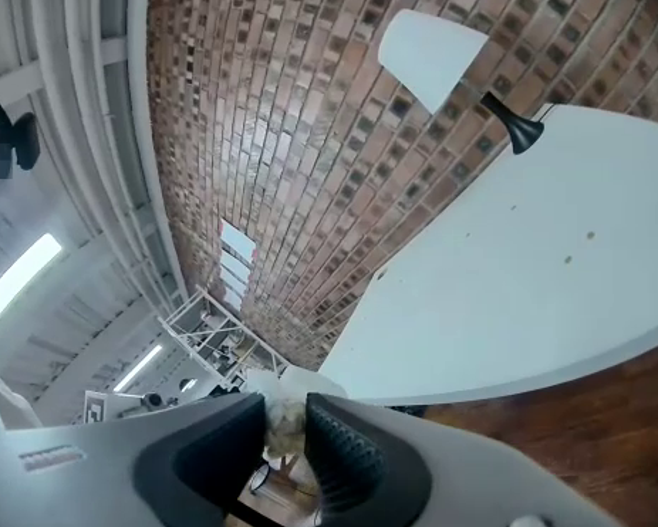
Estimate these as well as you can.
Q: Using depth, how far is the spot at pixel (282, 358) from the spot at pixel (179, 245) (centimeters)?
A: 167.2 cm.
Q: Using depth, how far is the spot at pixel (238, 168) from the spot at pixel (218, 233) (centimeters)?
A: 61.1 cm.
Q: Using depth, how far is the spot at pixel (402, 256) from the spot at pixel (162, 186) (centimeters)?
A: 178.2 cm.
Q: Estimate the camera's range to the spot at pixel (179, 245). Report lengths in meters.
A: 1.877 m.
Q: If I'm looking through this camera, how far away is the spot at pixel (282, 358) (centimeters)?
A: 219.9 cm.
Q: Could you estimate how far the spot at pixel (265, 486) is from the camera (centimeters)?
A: 101.7 cm.
